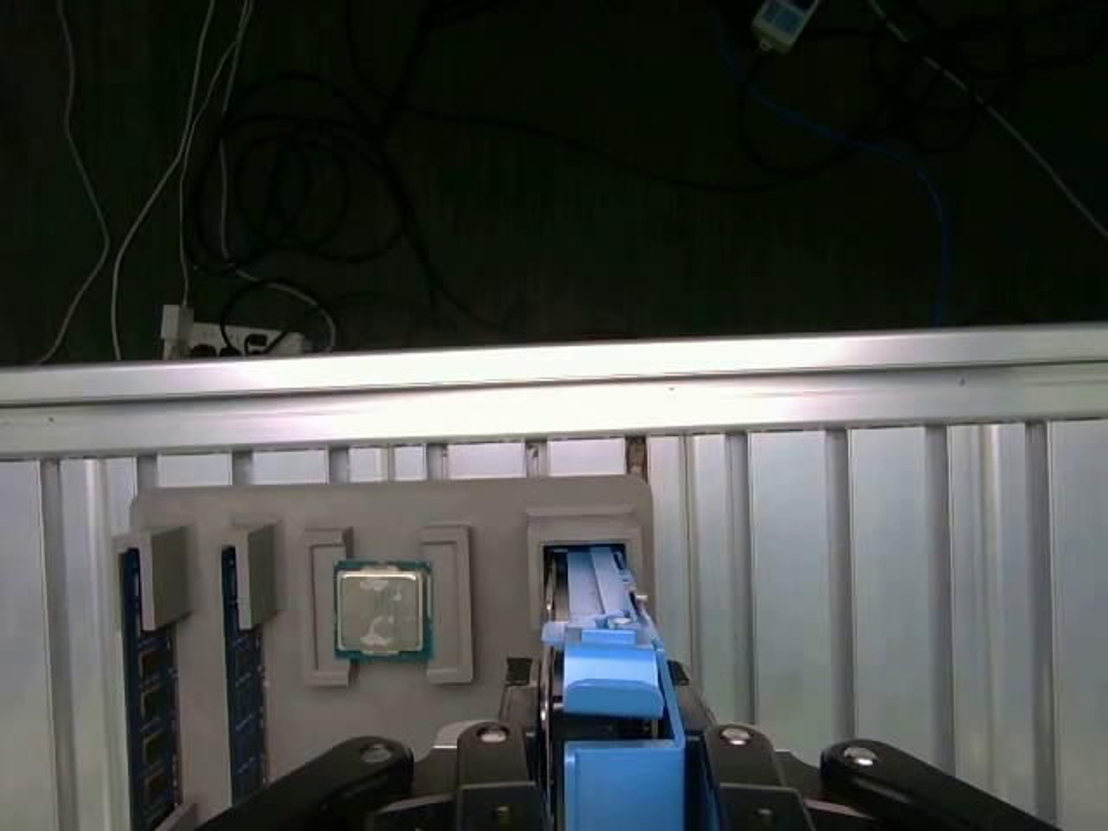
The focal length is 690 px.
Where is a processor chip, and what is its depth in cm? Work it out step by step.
Position in the image: (381, 608)
Opposite edges: (334, 611), (430, 611)
Size in pixels = 430 - 334 = 96 px
Real size ~ 3.6 cm
Distance = focal length * real size / size in pixels = 690 * 3.6 / 96 = 25.9 cm
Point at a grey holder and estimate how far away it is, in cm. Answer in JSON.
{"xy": [470, 520], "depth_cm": 26.7}
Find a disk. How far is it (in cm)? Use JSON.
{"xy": [598, 667], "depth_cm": 12.3}
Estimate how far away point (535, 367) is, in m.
0.275
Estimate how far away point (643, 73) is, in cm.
109.6
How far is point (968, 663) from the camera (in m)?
0.274
